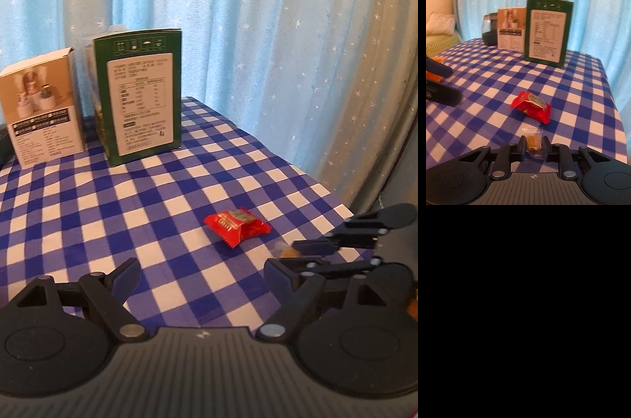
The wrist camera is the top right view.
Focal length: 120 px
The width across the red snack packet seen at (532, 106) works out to 3.7 cm.
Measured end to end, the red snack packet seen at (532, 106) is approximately 6.4 cm.
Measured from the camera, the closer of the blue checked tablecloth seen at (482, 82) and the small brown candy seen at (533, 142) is the small brown candy.
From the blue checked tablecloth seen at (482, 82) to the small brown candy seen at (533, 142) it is 21.3 cm.
